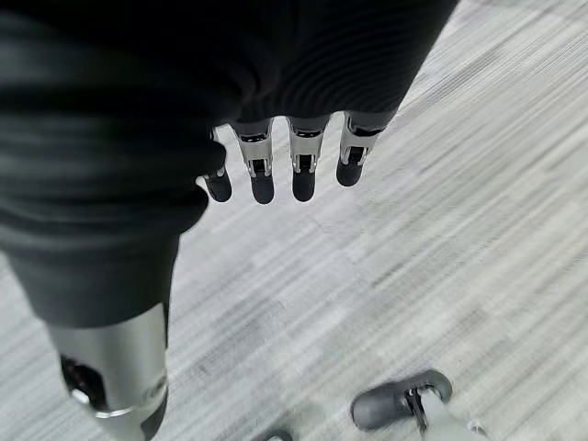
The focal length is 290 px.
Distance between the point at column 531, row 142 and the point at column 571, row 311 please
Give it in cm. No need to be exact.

37 cm.

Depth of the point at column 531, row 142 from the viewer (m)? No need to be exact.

0.66 m.

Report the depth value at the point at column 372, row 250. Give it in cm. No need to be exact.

62 cm.

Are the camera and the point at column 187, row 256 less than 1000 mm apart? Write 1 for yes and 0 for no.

1

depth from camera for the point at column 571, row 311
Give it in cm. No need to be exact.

56 cm.

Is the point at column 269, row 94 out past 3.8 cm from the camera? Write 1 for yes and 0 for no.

1

